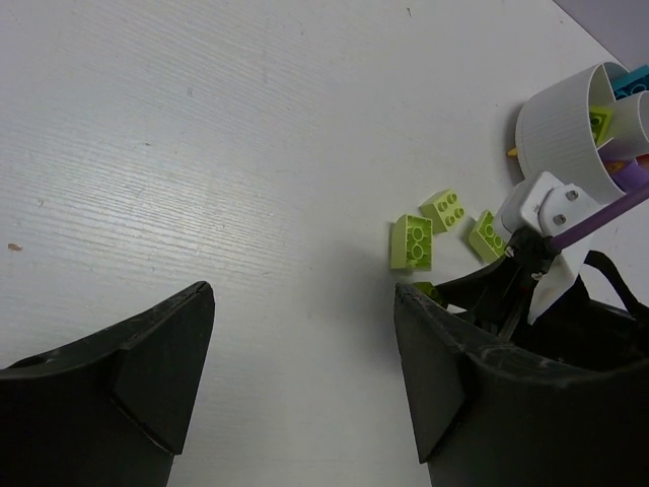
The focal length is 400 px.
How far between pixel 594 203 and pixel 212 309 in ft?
0.69

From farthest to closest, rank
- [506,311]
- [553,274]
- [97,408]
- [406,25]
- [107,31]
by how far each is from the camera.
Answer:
[406,25], [107,31], [506,311], [553,274], [97,408]

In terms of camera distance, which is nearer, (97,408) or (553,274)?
(97,408)

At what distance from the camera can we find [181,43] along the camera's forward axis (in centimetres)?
29.0

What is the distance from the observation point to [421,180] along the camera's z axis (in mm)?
394

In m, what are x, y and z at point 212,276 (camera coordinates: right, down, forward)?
(-0.074, 0.021, 0.283)

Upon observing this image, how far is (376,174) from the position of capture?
36.6cm

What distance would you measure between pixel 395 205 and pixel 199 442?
253 millimetres

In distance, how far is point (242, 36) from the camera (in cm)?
31.5

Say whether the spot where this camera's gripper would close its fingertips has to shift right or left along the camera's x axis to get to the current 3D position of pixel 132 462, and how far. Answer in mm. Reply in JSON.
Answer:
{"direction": "left", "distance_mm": 35}

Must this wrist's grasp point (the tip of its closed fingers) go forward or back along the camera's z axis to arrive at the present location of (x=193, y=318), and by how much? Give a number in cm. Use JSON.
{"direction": "back", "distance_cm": 2.4}

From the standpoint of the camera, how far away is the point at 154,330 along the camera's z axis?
0.316 ft

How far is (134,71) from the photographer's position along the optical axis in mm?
272

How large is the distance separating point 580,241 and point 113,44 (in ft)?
1.03

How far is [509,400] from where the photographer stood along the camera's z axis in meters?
0.06

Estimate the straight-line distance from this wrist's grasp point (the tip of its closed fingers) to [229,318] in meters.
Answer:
0.15

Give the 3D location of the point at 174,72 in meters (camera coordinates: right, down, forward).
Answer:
(-0.103, -0.126, 0.285)

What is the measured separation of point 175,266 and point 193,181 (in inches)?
2.44

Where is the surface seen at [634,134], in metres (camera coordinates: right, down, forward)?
(0.312, -0.111, 0.387)

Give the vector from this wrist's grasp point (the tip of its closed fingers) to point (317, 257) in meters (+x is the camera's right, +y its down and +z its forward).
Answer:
(0.006, -0.009, 0.177)

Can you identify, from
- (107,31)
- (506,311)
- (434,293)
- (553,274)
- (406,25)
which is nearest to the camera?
(553,274)

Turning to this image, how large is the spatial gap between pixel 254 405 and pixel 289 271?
10.2cm

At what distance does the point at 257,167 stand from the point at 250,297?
10.0cm

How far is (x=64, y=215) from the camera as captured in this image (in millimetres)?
243

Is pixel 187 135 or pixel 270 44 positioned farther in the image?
pixel 270 44

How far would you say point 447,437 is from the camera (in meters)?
0.09
